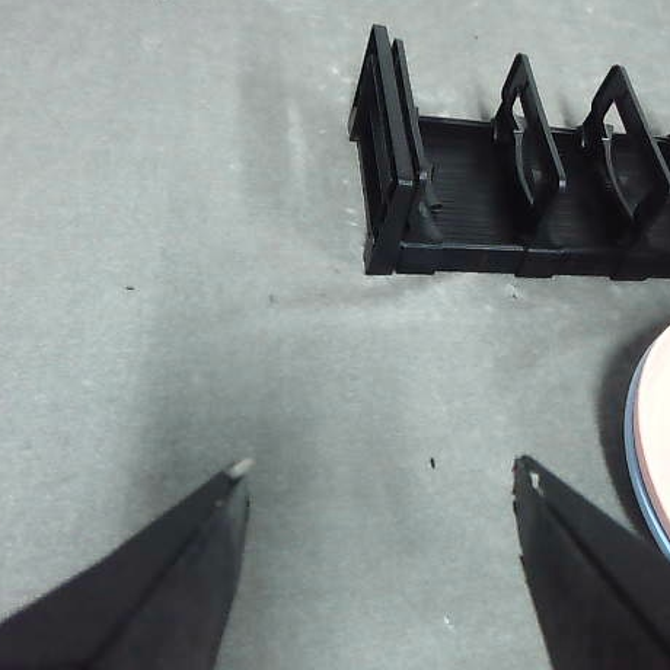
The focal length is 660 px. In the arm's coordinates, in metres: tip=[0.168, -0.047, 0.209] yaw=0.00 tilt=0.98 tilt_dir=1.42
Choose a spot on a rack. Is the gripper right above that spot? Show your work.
Rack: at (510, 192)
Spot straight below the gripper: (293, 650)
Gap right in the image ≈ 0.121 m
Gap up in the image ≈ 0.269 m
Image right, in the arm's axes = (cos(yaw), sin(yaw)) = (cos(0.00), sin(0.00)) = (1.000, 0.000)
Image up, in the arm's axes = (-sin(yaw), cos(yaw)) = (0.000, 1.000)
Move = gap right × image right + gap up × image up = 0.121 × (1.000, 0.000) + 0.269 × (0.000, 1.000) = (0.121, 0.269) m
New position = tip + move = (0.168, -0.047) + (0.121, 0.269) = (0.289, 0.222) m
Distance to move = √(0.121² + 0.269²) = 0.295 m
Lined up (within 0.02 m)? 0.295 ≥ 0.02, so no
